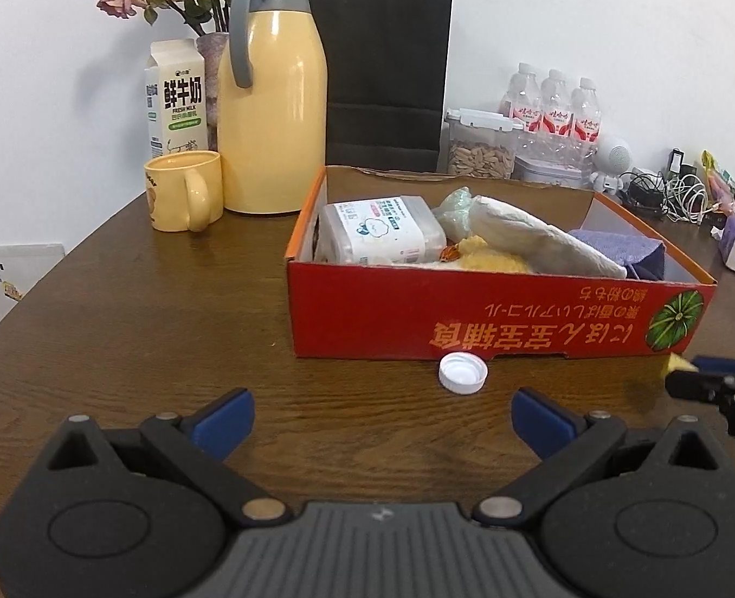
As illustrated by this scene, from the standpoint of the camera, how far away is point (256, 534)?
53 mm

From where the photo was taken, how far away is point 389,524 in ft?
0.184

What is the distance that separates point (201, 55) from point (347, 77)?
22.3cm

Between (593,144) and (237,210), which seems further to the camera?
(593,144)

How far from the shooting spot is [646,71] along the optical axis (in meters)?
0.586

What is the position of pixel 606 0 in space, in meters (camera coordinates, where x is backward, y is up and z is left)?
(-0.516, 0.575, -0.455)

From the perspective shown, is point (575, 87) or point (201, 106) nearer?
point (201, 106)

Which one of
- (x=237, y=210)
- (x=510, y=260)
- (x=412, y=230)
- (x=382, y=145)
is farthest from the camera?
(x=382, y=145)

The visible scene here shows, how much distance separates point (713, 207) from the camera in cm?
62.2

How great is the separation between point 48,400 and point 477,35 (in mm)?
765

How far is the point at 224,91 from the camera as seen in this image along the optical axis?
0.410 meters

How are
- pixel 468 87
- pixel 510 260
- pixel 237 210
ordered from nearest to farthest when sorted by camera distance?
1. pixel 510 260
2. pixel 237 210
3. pixel 468 87

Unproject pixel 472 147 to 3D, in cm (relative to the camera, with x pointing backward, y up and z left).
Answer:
(-56.6, 22.8, -15.8)

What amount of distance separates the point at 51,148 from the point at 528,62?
991 mm

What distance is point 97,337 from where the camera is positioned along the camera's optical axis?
267 mm

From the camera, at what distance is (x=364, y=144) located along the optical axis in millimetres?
578

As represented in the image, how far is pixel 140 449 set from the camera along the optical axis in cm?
8.2

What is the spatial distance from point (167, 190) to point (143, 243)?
0.065m

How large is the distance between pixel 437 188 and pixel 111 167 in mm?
669

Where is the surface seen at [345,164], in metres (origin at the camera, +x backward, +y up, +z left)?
(-0.593, 0.205, 0.035)

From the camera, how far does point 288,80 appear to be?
1.335ft

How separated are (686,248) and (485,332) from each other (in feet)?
1.716

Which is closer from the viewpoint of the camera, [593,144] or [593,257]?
[593,257]
